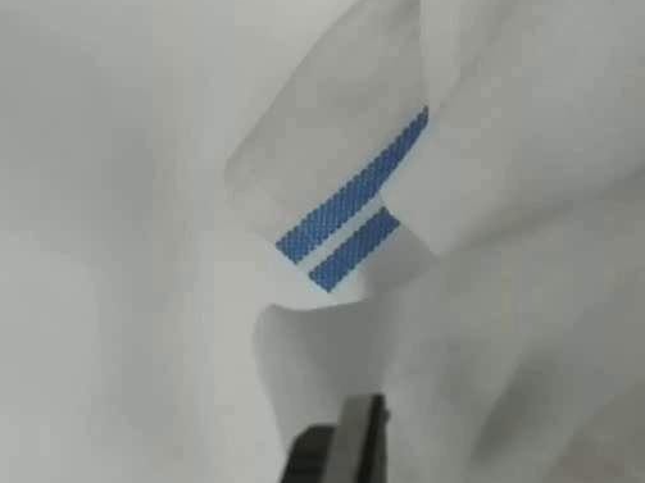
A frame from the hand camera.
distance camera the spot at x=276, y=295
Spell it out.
thirty-three centimetres
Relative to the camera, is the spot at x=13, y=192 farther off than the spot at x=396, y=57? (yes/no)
yes
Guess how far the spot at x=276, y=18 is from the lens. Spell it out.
thirty-one centimetres
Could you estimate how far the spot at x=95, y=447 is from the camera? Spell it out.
thirty-six centimetres
